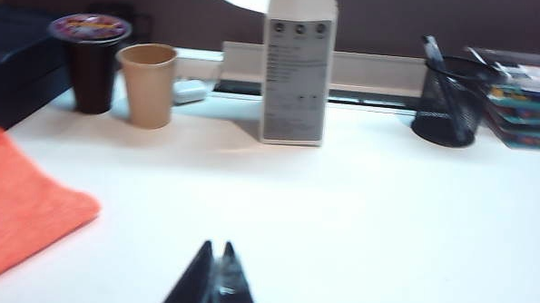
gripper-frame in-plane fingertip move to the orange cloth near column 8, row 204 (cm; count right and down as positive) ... (-22, 19)
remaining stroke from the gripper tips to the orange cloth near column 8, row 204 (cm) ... 21
